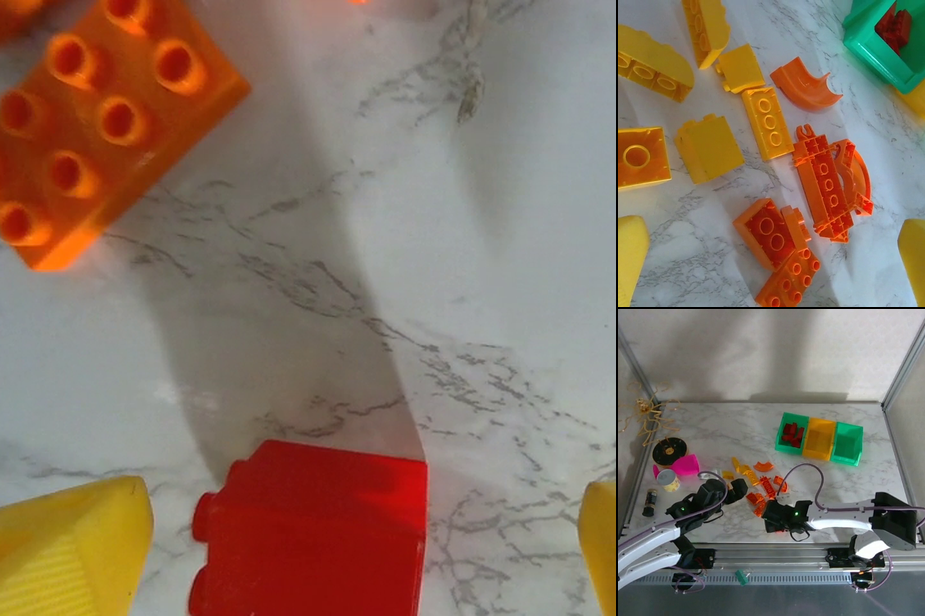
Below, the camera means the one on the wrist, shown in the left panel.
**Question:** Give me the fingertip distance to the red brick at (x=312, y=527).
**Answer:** 11 millimetres

